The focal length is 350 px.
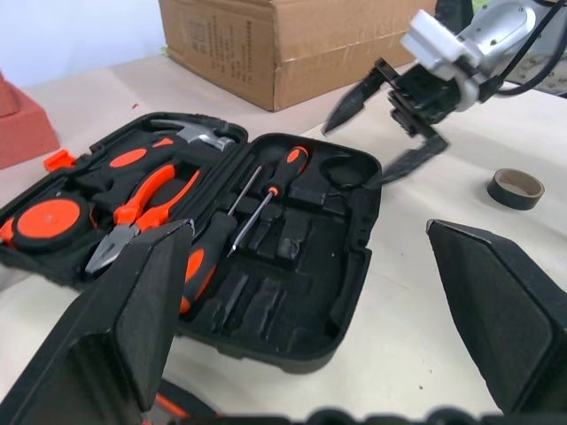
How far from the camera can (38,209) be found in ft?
0.956

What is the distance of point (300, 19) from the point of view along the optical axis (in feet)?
1.453

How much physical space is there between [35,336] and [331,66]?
485mm

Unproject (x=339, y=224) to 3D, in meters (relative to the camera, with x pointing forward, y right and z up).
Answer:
(0.308, 0.047, -0.010)

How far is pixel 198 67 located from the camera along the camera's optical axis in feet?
1.941

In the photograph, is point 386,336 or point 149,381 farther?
point 386,336

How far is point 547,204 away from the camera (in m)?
0.369

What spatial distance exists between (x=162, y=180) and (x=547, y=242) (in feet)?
1.196

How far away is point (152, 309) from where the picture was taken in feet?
0.236

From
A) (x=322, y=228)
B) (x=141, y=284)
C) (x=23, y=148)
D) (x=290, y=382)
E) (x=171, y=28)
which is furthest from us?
(x=171, y=28)

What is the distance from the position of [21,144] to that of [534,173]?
1.895 feet

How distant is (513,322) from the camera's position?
2.62 inches

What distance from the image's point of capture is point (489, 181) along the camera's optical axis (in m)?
0.393

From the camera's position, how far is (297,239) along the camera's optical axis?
11.22 inches

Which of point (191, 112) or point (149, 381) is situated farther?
point (191, 112)

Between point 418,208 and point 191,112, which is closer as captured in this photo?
point 418,208

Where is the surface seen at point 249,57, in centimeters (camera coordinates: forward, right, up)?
(48.8, -5.0, 21.5)

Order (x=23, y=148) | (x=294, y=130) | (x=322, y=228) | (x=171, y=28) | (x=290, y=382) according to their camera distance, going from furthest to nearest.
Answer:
1. (x=171, y=28)
2. (x=294, y=130)
3. (x=23, y=148)
4. (x=322, y=228)
5. (x=290, y=382)

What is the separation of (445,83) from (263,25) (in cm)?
25.4

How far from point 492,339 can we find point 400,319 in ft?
0.656

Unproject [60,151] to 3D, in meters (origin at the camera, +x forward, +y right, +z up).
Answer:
(0.360, -0.231, 0.063)

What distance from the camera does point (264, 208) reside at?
0.308 m

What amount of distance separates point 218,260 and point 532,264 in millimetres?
228
